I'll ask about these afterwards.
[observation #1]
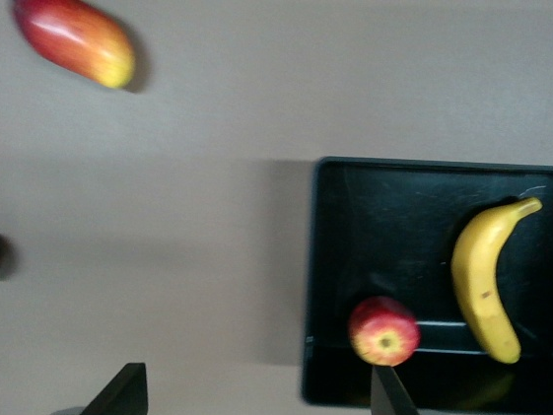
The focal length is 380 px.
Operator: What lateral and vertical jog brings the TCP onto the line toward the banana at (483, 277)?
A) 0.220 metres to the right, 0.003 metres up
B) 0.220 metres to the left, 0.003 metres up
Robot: A
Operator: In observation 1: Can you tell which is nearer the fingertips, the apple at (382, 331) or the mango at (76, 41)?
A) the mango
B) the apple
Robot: B
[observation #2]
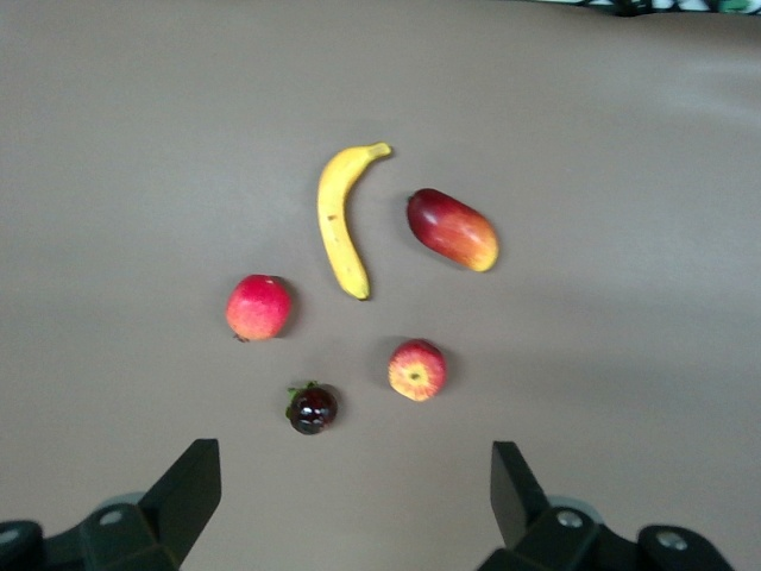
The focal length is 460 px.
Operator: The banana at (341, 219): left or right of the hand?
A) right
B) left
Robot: B
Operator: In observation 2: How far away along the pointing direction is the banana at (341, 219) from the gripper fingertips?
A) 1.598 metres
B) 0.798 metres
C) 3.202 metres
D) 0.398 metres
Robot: D
